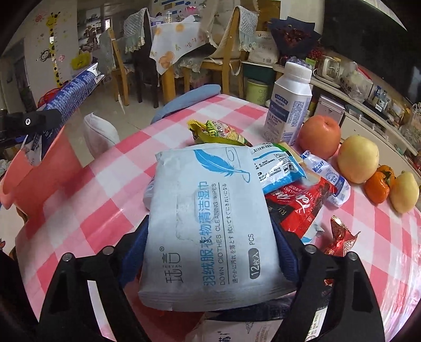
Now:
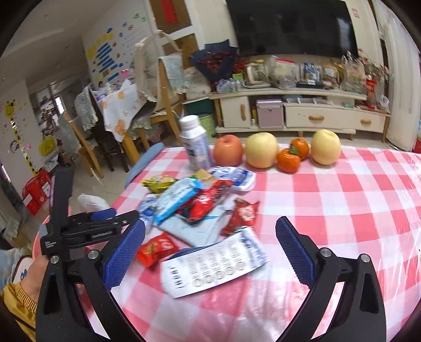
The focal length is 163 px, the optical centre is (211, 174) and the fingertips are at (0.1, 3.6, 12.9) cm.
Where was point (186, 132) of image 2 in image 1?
[292, 83]
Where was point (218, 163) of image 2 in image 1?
[307, 147]
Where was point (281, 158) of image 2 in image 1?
[376, 182]
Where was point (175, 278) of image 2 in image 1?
out of view
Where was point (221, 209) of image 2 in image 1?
[313, 227]
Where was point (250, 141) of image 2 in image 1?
[359, 142]
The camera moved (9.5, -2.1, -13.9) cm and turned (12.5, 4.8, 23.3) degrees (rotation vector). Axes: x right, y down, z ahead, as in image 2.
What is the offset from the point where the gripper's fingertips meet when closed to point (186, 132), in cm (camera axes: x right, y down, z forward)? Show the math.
Match in image 1: (292, 83)
Lens distortion: too large to triangulate
Estimated depth ≈ 34.1 cm
Right of the camera ≈ -5.4 cm
Down from the camera ≈ -9.0 cm
Offset = (right, down, depth) − fingertips = (-5.4, -9.0, 34.1) − (0.1, 3.6, 12.9) = (-5.5, -12.6, 21.2) cm
Between the fingers? no
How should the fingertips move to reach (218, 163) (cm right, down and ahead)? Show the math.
Match in image 1: (307, 147)
Lens distortion: too large to triangulate
Estimated depth ≈ 38.3 cm
Right of the camera ≈ 1.6 cm
Down from the camera ≈ -2.4 cm
Offset = (right, down, depth) − fingertips = (1.6, -2.4, 38.3) − (0.1, 3.6, 12.9) = (1.5, -6.0, 25.4) cm
Between the fingers? no
